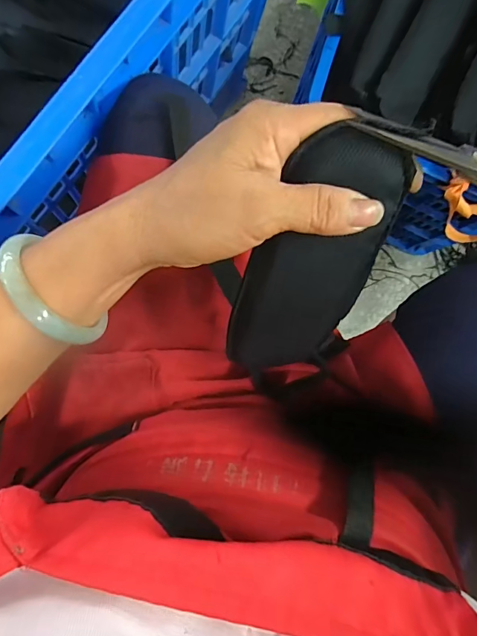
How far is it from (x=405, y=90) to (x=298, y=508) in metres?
0.527

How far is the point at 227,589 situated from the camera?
17.2 centimetres

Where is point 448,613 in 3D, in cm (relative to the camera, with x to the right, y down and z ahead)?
(10.8, 15.1, 20.4)

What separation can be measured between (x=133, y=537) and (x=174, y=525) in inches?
2.45

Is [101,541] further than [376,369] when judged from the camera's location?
No

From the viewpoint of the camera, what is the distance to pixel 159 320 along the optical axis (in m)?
0.352

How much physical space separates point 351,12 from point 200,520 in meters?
0.659

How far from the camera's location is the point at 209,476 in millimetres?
275

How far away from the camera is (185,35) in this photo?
0.468 m

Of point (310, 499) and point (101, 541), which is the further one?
point (310, 499)

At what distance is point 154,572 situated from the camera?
17.3 centimetres

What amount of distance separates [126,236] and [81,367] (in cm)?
20.2

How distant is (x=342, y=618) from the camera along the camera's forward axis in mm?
179

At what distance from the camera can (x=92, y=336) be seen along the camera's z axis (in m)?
0.229

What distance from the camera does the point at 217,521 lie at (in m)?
0.244

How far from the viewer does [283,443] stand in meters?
0.304

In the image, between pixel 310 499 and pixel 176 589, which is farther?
pixel 310 499

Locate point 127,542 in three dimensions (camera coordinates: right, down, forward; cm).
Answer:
(-5.0, 10.1, 18.0)

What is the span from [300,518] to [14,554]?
16.2cm

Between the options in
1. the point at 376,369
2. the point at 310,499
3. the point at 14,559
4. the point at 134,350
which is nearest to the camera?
the point at 14,559

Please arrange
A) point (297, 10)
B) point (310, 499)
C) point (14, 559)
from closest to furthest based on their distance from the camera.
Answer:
point (14, 559)
point (310, 499)
point (297, 10)

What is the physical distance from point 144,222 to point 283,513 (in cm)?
19.9

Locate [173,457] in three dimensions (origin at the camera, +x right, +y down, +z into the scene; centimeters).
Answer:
(-4.7, 10.0, 28.6)
